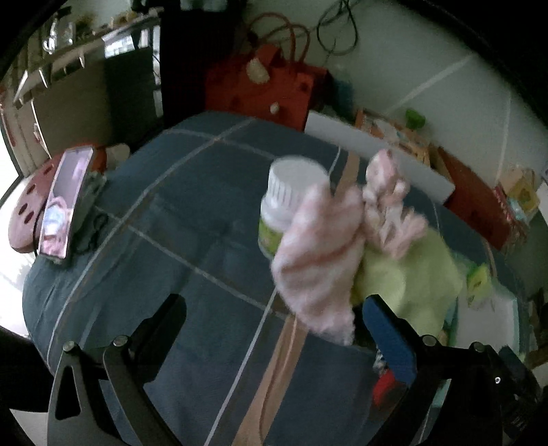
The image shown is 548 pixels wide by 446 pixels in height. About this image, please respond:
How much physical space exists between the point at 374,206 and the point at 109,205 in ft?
1.026

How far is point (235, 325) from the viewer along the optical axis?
178 millimetres

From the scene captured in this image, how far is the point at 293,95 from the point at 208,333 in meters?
0.473

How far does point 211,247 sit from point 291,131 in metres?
0.312

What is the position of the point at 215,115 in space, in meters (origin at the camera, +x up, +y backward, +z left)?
(0.270, -0.405, 0.129)

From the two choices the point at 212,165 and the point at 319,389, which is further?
the point at 212,165

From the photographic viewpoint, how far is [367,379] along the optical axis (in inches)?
6.23

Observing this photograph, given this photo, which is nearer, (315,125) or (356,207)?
(356,207)

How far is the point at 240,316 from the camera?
0.184 m

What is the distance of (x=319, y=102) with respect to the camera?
0.457m

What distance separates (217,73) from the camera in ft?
1.322

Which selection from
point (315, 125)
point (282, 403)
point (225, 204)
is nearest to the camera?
point (282, 403)

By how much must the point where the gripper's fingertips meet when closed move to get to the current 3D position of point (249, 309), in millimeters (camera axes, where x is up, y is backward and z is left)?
(-34, -59, 22)

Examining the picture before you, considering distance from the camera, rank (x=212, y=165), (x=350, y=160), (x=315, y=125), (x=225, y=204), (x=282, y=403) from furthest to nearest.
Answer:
(x=315, y=125) > (x=350, y=160) > (x=212, y=165) > (x=225, y=204) > (x=282, y=403)

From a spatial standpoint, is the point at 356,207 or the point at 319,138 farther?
the point at 319,138

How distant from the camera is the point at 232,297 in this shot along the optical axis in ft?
0.636

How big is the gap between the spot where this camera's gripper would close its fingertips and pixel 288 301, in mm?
37

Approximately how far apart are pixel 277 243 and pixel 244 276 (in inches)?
1.96

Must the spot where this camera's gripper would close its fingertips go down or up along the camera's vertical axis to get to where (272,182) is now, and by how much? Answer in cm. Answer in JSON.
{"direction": "up", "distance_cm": 7.6}

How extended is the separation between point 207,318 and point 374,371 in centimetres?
17.5

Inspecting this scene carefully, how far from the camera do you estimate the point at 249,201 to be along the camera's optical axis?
10.36 inches

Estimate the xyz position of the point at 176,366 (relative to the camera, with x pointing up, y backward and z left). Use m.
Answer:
(-0.114, -0.146, 0.084)

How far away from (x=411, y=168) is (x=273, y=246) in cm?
40.0

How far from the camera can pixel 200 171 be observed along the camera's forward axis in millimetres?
277

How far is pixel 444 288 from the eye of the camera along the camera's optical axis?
13.4 centimetres

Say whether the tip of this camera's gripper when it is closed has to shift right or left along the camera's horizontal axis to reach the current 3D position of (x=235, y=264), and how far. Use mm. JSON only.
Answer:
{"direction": "left", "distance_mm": 39}

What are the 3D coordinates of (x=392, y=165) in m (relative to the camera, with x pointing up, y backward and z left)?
(0.060, -0.153, -0.103)
